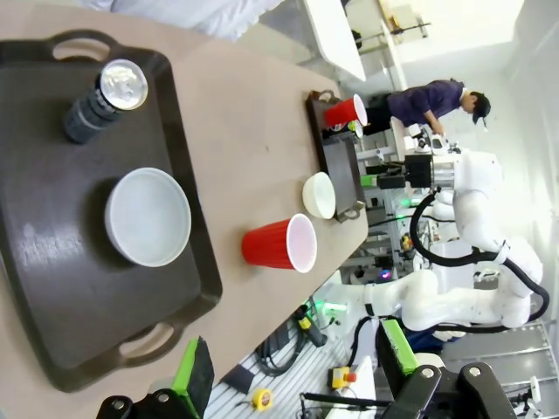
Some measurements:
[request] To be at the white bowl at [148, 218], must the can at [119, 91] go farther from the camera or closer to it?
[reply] Farther.
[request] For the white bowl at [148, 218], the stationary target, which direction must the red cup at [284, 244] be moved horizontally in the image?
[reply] Left.
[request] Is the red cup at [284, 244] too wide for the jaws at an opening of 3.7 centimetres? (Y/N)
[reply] Y.
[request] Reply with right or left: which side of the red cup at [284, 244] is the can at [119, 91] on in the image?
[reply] Left.
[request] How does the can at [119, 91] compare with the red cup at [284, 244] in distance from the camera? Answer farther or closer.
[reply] Closer.
